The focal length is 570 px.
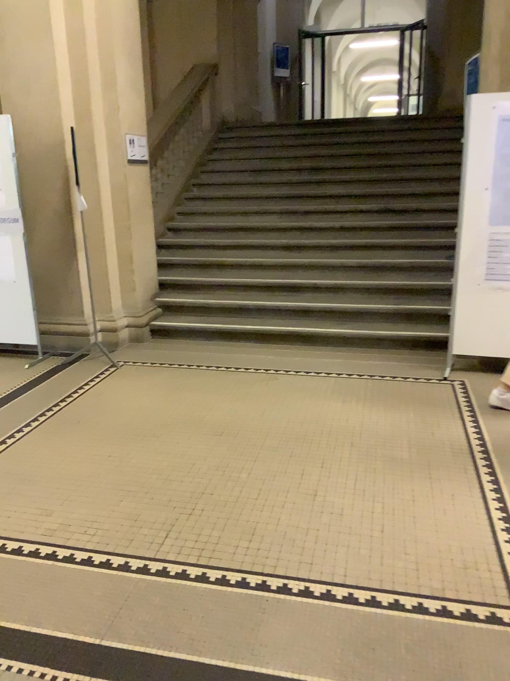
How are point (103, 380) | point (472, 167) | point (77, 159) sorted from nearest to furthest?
point (472, 167)
point (103, 380)
point (77, 159)

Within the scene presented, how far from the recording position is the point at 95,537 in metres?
2.38

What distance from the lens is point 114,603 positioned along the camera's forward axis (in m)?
2.02

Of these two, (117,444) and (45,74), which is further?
(45,74)

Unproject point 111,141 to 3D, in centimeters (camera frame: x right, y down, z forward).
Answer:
(-124, -166, 492)

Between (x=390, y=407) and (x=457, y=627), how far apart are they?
6.12 ft

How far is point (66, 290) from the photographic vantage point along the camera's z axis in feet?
16.1

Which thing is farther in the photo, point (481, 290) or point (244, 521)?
point (481, 290)

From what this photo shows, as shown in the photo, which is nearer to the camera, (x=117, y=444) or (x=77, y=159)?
(x=117, y=444)

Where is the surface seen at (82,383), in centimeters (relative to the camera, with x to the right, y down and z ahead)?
(-127, 37, 418)

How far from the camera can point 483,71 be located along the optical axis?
420 centimetres

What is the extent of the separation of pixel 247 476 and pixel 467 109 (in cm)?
291

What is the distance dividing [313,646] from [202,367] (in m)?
2.84

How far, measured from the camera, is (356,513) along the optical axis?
8.25 feet

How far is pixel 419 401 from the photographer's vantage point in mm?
3723

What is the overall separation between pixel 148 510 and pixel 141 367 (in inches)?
81.2

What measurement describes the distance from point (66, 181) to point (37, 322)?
4.01 feet

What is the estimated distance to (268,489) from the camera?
2723 mm

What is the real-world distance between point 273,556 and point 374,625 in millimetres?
493

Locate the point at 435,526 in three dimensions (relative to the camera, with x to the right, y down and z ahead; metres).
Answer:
(0.77, 0.82, 2.40)

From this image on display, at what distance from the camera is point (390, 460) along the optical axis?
9.76 feet

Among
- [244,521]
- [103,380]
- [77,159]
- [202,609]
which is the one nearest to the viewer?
[202,609]

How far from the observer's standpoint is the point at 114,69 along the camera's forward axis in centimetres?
488
